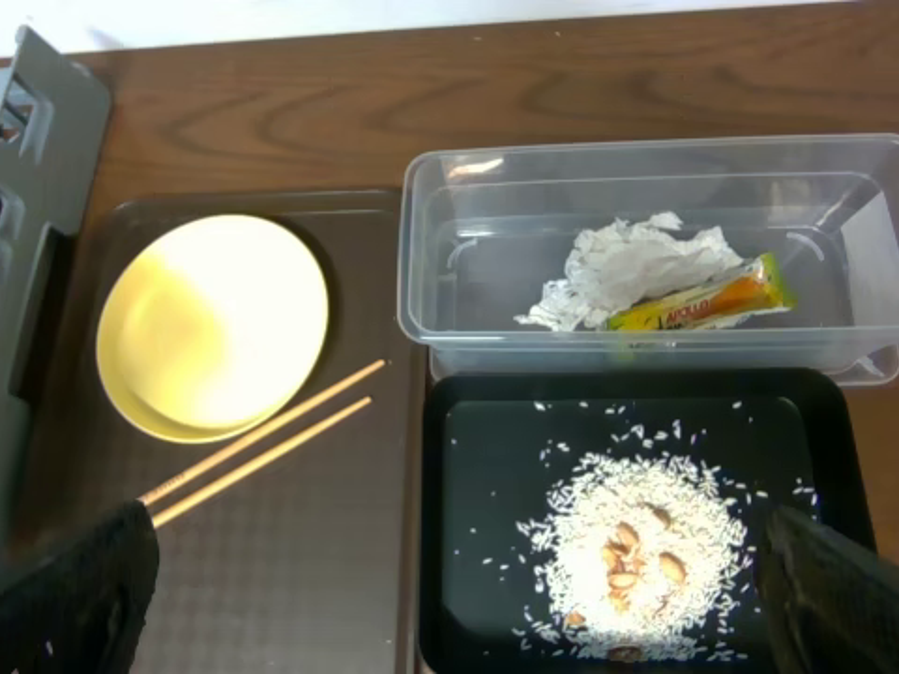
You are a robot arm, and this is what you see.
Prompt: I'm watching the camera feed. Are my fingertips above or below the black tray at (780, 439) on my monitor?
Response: below

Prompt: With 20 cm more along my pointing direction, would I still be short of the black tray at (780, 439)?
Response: yes

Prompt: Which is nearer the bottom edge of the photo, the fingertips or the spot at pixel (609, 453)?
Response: the fingertips

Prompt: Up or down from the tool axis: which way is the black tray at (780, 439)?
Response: down

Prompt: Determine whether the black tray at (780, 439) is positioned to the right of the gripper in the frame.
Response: yes

